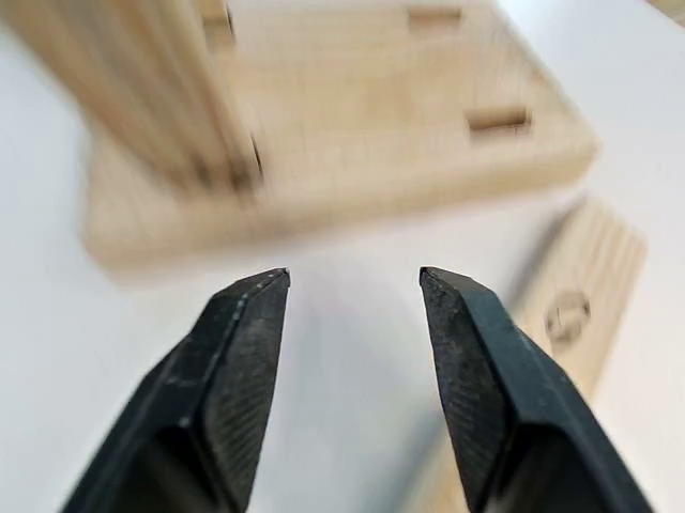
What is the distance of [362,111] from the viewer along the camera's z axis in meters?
0.16

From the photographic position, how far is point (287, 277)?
0.321ft

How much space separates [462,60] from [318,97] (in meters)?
0.09

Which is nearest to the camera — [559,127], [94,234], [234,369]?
[234,369]

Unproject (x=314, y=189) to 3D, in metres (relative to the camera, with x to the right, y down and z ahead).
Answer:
(-0.014, -0.033, 0.134)

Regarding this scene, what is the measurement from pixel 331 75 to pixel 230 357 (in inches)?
6.15

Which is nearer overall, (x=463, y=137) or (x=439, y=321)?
(x=439, y=321)

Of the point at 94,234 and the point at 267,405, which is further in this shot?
the point at 94,234

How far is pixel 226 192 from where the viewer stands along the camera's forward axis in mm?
129

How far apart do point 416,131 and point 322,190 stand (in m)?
0.06

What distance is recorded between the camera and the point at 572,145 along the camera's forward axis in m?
0.16

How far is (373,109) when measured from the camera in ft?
0.52

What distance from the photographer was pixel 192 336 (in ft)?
0.21

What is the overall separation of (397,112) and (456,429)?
143mm

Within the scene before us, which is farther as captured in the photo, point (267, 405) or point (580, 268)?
point (580, 268)

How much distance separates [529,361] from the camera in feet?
0.19

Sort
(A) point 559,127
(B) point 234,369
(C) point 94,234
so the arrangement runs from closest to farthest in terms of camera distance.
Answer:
(B) point 234,369
(C) point 94,234
(A) point 559,127

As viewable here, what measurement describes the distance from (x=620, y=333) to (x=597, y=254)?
0.04 metres

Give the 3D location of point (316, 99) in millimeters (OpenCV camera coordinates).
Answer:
(-16, -81, 157)

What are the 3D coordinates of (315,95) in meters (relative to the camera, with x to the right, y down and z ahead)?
(-0.016, -0.084, 0.158)

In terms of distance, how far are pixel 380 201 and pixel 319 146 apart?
0.04 m

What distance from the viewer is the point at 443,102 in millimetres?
166

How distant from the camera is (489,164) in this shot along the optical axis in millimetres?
151
